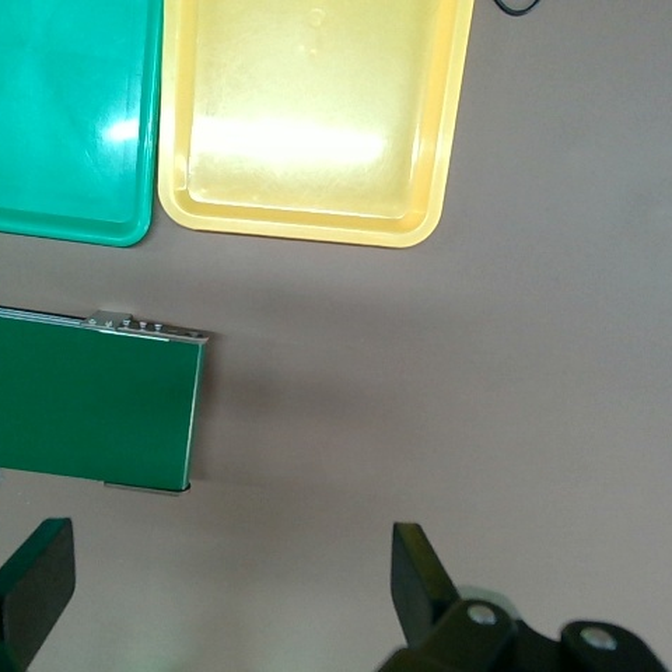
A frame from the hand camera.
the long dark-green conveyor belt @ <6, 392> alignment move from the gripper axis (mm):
234 to the left and 30 down
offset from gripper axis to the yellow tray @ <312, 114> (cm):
5.1 to the right and 22.9 up
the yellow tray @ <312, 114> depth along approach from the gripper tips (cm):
37.4
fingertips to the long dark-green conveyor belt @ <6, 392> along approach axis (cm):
33.7
